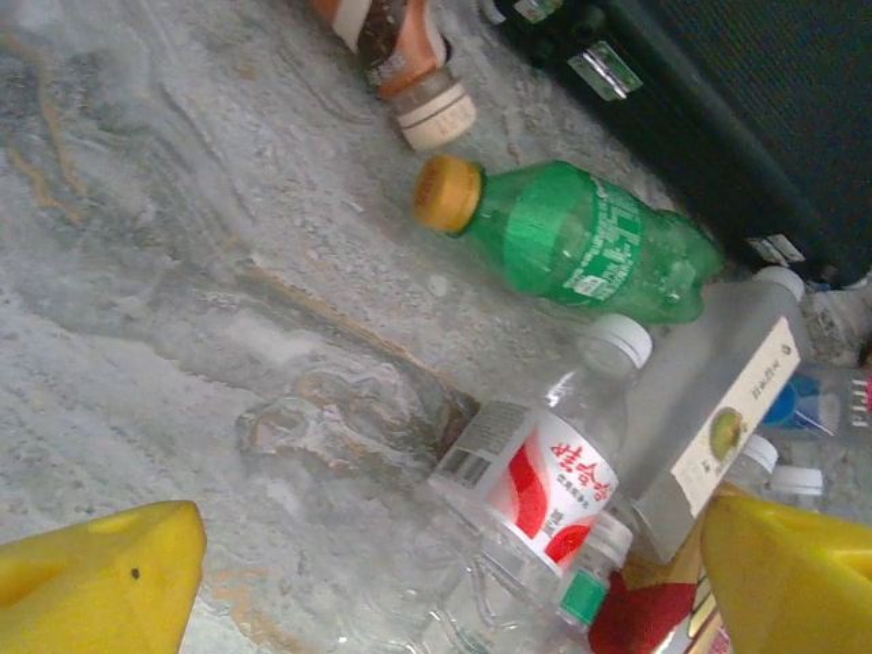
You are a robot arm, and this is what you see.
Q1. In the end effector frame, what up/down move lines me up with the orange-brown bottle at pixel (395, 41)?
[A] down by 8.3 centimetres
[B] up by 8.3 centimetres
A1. B

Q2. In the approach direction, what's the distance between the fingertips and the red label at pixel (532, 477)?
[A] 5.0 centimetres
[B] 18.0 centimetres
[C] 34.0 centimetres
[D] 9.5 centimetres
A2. D

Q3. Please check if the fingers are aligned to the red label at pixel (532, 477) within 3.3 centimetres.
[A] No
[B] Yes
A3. A

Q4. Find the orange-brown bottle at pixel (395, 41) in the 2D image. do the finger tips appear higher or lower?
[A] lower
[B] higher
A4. A

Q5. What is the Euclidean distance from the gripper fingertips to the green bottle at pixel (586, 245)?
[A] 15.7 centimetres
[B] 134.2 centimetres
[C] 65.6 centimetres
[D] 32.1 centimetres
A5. A

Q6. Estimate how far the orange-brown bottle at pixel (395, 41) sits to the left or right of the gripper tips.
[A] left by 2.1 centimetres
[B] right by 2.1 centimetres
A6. A

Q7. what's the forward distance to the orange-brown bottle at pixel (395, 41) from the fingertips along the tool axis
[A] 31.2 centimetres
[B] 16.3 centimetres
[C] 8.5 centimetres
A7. B

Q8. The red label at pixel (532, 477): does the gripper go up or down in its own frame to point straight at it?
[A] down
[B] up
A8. A

